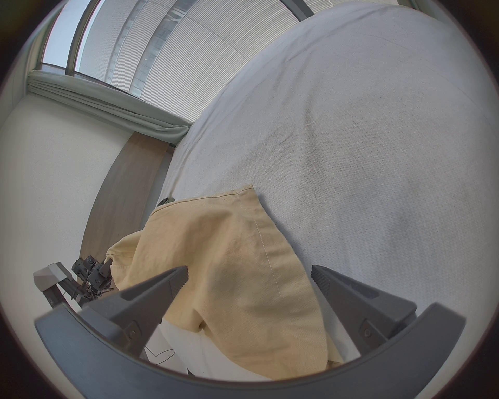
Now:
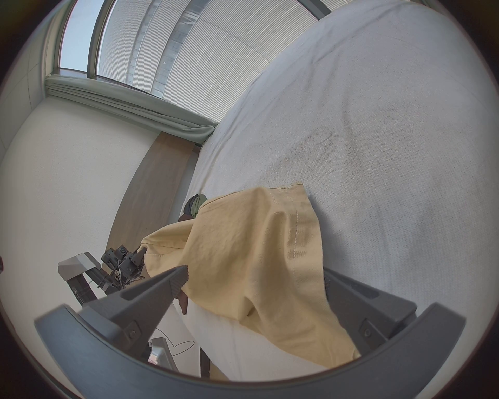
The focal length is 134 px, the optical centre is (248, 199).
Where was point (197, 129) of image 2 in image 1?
[171, 129]
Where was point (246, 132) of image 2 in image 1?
[214, 133]
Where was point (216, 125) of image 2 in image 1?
[190, 125]
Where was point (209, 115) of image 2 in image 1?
[186, 115]
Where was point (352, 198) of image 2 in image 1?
[309, 205]
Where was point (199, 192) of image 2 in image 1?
[170, 195]
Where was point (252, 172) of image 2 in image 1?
[215, 175]
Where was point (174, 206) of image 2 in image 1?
[146, 210]
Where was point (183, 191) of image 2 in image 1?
[155, 194]
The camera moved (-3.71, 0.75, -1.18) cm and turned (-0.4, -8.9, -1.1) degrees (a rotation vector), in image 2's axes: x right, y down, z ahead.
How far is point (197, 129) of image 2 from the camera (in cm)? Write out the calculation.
Same point in image 1: (171, 129)
Lens distortion: too large to triangulate
Depth: about 112.5 cm
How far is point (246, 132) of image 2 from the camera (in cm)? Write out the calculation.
Same point in image 1: (214, 133)
Lens distortion: too large to triangulate
Depth: about 45.4 cm
